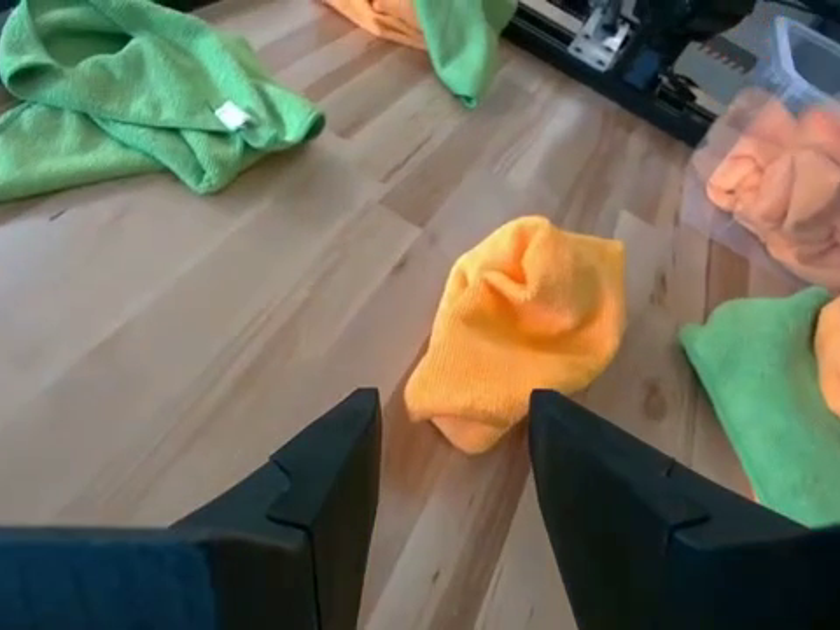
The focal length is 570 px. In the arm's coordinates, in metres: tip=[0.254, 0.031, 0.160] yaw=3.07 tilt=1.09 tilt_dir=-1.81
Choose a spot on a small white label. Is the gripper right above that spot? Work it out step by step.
Small white label: pixel (233, 116)
Going straight down, the gripper lands at: (306, 624)
Offset right in the picture: about -0.091 m
Offset up in the picture: about 0.288 m
Picture right, in the arm's axes = (cos(yaw), sin(yaw)) = (cos(3.07), sin(3.07)) = (-0.997, 0.072)
Picture up, in the arm's axes = (-sin(yaw), cos(yaw)) = (-0.072, -0.997)
Move = offset right * picture right + offset up * picture up = -0.091 * (-0.997, 0.072) + 0.288 * (-0.072, -0.997) = (0.070, -0.294) m
New position = tip + move = (0.254, 0.031) + (0.070, -0.294) = (0.324, -0.263) m
Length of the move = sqrt(0.070^2 + (-0.294)^2) = 0.302 m
Lined up (within 0.02 m)? 0.302 >= 0.02, so no
